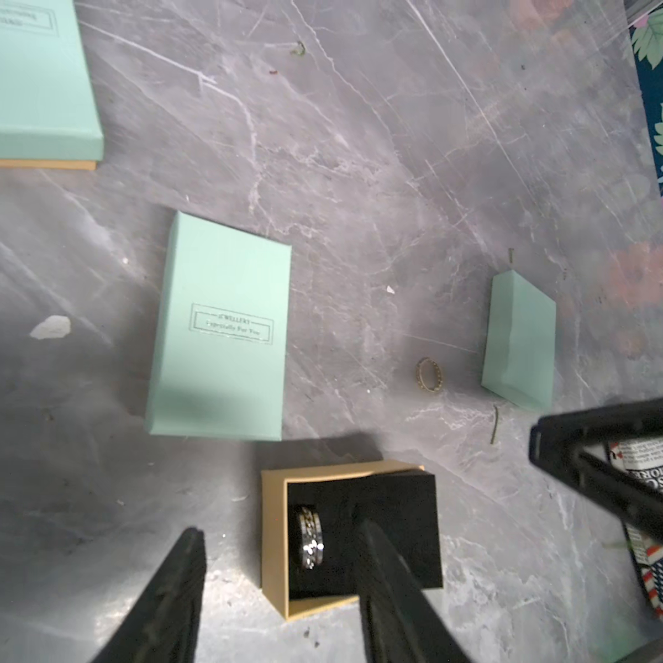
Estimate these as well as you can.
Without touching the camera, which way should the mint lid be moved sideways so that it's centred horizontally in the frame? left
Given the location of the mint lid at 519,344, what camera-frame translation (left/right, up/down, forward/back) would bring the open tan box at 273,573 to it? 16.1 cm to the right; 8.5 cm up; 9.6 cm forward
